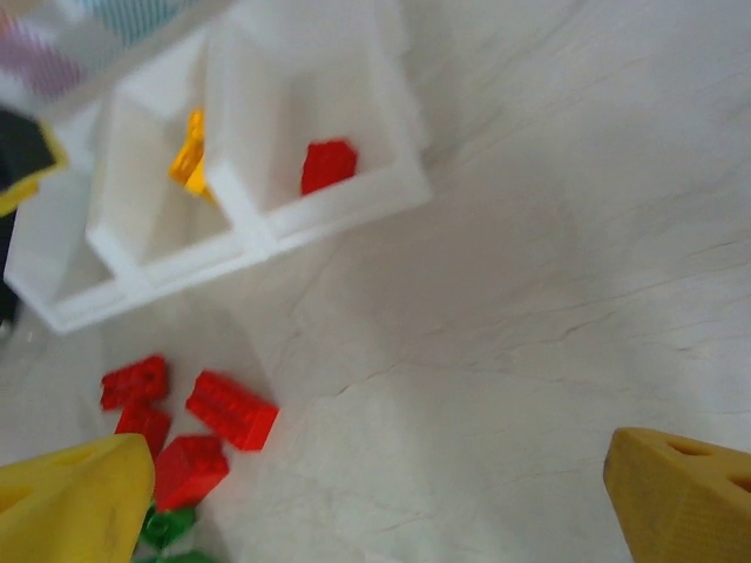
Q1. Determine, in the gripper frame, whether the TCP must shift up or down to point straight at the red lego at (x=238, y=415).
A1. down

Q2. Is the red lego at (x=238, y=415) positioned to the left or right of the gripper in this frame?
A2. left

